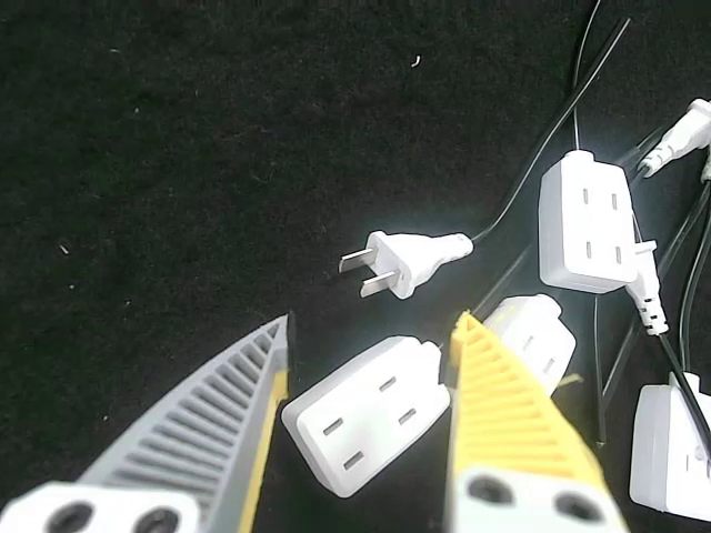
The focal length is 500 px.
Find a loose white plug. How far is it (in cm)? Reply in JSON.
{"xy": [406, 259], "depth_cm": 15.9}
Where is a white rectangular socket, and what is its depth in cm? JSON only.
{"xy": [367, 426], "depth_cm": 14.6}
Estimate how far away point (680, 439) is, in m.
0.191
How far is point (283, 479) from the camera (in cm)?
15.7
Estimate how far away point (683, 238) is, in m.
0.218
